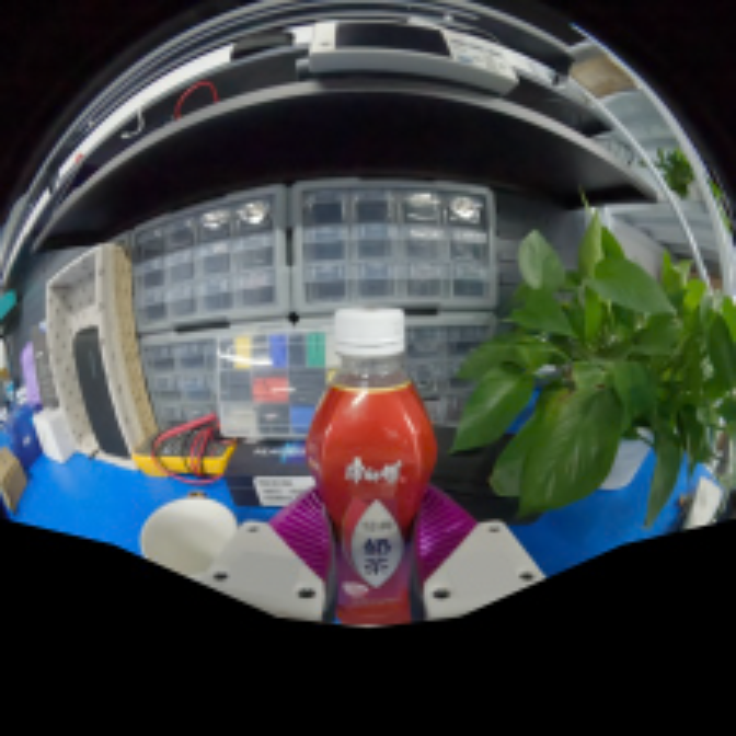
Is the white cap at 369,333 at less than 76 mm from the camera? Answer: nope
Which is further into the scene, the green plant at 593,346 or the spot at 359,218? Answer: the spot at 359,218
How far does the camera sit from the spot at 596,369? Answer: about 157 mm
